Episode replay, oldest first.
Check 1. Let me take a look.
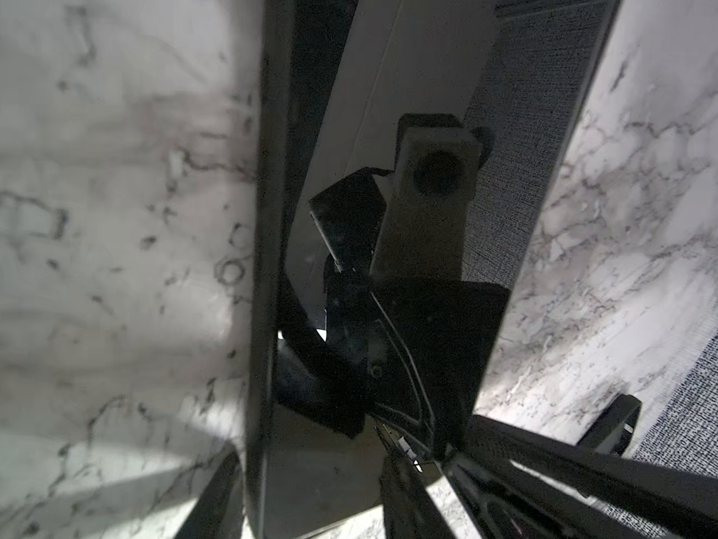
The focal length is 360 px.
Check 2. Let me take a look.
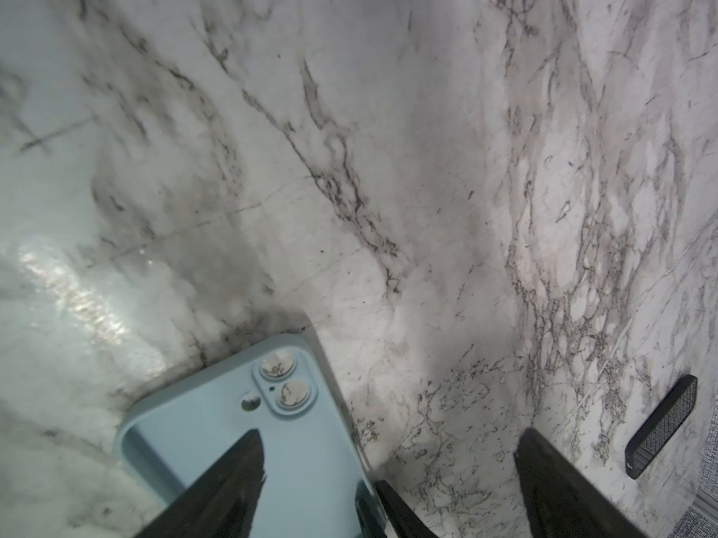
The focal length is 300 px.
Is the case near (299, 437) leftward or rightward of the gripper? left
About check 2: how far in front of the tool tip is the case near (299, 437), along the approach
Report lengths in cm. approx. 4.0 centimetres
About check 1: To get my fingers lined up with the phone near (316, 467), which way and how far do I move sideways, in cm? right: 0.3 centimetres
